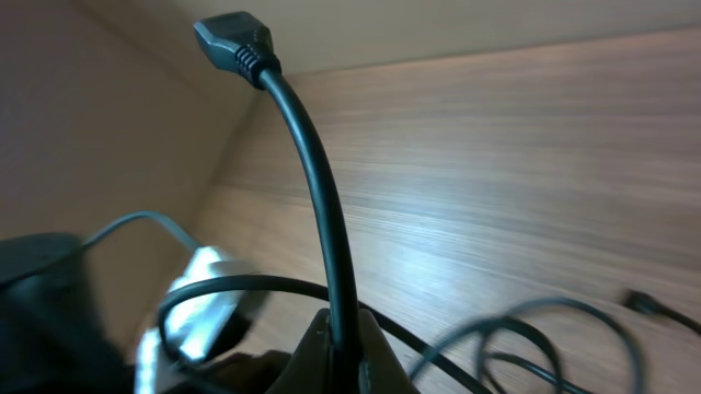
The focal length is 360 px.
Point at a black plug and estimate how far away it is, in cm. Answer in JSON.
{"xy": [234, 38], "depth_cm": 11.7}
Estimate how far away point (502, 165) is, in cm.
39.3
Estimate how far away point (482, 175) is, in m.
0.404
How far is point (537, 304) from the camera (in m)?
0.319
